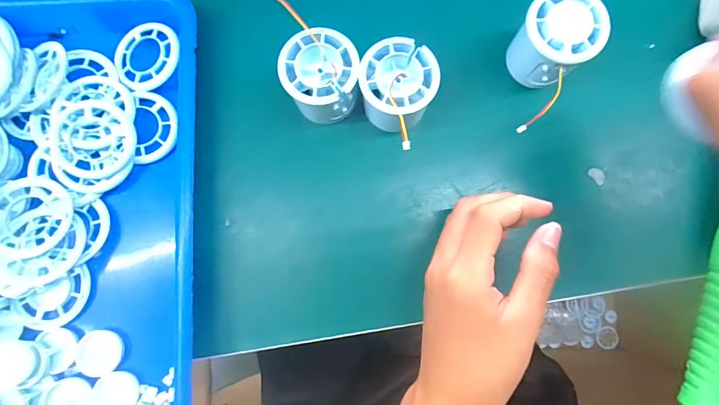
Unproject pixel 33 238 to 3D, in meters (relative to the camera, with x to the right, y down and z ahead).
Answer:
(-0.236, 0.025, 0.292)

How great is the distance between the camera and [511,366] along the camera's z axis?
219 millimetres

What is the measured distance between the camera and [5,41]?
29.9 centimetres

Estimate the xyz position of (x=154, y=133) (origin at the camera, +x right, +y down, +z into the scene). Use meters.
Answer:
(-0.159, -0.054, 0.306)

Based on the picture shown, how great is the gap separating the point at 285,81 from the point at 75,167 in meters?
0.171

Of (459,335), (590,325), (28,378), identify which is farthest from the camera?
(590,325)

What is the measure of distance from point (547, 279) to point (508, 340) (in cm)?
4.1

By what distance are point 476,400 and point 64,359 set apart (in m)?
0.289

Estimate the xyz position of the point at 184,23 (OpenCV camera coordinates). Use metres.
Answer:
(-0.134, -0.138, 0.300)

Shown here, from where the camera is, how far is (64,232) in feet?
0.951

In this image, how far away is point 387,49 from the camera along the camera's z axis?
0.876 feet

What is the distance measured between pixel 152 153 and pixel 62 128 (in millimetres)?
61

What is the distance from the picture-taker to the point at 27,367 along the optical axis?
0.922ft

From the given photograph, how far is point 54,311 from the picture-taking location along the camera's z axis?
0.297 meters

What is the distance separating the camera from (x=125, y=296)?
29.8 cm

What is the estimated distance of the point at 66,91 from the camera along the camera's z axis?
0.302 metres

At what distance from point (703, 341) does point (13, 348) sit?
488 mm

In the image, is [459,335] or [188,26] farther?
[188,26]

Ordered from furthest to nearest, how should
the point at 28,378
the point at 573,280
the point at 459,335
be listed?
1. the point at 573,280
2. the point at 28,378
3. the point at 459,335

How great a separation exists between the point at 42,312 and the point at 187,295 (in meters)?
0.116

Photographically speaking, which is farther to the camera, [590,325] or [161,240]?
[590,325]

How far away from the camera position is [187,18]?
299mm
